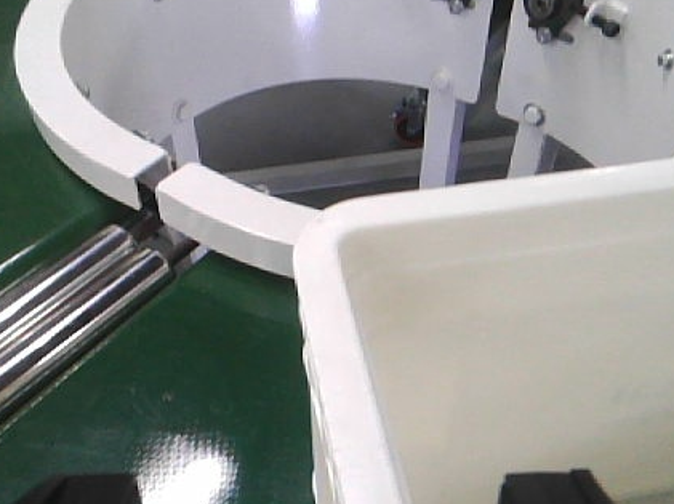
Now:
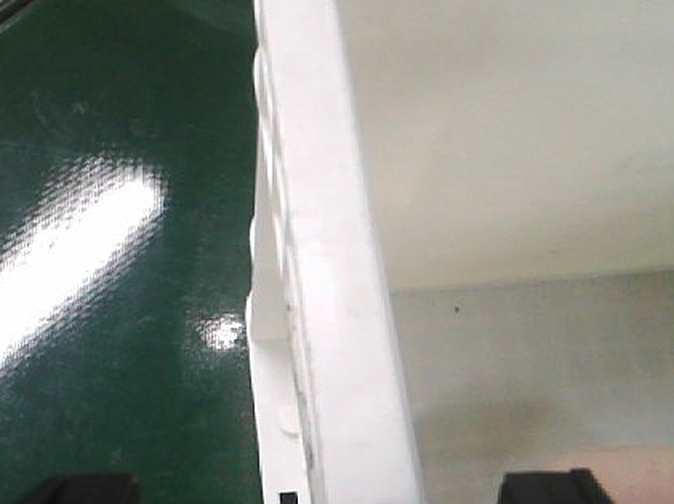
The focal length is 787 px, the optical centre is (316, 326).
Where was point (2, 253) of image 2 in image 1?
out of view
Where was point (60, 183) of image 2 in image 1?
[152, 459]
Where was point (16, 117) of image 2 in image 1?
[116, 410]
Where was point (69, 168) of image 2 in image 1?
[160, 446]
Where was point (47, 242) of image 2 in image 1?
out of view
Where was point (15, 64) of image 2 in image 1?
[115, 369]
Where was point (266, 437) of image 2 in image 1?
out of view
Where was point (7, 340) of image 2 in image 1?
out of view
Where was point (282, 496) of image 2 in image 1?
out of view
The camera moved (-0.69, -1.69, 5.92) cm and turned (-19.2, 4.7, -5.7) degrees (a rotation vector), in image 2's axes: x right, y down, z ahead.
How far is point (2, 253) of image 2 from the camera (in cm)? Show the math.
Same point in image 1: out of view, so can't triangulate
Depth ≈ 37.0 cm
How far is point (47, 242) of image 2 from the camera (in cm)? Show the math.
Same point in image 1: out of view, so can't triangulate
Depth ≈ 37.4 cm
